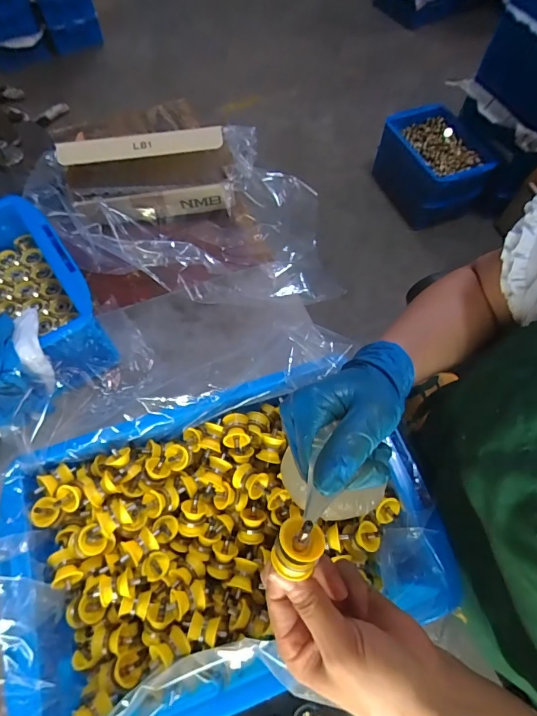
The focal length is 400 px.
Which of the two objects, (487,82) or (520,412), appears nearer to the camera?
(520,412)

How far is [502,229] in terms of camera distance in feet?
4.413

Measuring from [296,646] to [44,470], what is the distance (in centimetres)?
26.3

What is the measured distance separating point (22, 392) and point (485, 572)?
0.455 m

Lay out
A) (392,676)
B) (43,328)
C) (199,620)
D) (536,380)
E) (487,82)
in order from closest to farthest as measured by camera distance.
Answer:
(392,676), (536,380), (199,620), (43,328), (487,82)

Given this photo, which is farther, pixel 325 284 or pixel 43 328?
pixel 325 284

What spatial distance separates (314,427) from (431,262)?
132.8 centimetres

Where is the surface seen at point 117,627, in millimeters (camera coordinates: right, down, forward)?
(-132, 234, 350)

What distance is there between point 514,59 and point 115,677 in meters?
1.603

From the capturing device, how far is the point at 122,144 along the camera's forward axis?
0.556 m

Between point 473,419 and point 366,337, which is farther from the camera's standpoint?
point 366,337

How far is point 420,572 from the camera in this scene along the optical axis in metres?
0.335

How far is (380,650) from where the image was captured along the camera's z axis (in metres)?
0.217

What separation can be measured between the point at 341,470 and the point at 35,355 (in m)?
0.345

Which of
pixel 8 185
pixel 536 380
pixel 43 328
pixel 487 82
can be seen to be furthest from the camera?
pixel 487 82

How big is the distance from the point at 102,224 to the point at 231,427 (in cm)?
40.2

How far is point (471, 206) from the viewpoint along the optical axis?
4.262ft

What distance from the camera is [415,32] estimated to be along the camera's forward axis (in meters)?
1.752

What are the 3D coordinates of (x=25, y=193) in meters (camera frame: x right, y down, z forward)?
(-0.345, -0.233, 0.570)

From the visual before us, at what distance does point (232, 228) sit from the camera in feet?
1.979

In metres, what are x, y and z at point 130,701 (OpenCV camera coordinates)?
(-0.093, 0.232, 0.272)

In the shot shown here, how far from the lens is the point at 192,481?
0.387 metres

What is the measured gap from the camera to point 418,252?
137.0 centimetres
